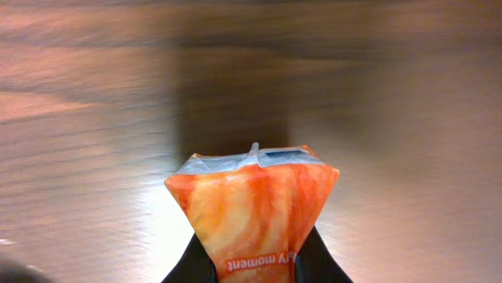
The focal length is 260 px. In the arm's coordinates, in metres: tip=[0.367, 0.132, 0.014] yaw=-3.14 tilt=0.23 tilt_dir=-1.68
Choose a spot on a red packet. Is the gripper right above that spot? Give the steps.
Red packet: at (252, 196)
Spot straight below the gripper: (247, 203)
Error right in the picture ≈ 0.000 m
Error up in the picture ≈ 0.026 m
Picture right, in the arm's axes = (cos(yaw), sin(yaw)) = (cos(-3.14), sin(-3.14)) = (-1.000, -0.002)
Picture up, in the arm's axes = (-sin(yaw), cos(yaw)) = (0.002, -1.000)
Move = error right · picture right + error up · picture up = 0.000 · (-1.000, -0.002) + 0.026 · (0.002, -1.000) = (0.000, -0.026) m
Goal = tip + move = (0.367, 0.132) + (0.000, -0.026) = (0.367, 0.106) m
Length of the move = √(0.000² + (-0.026)²) = 0.026 m
Lined up (within 0.02 m)? 0.026 ≥ 0.02, so no
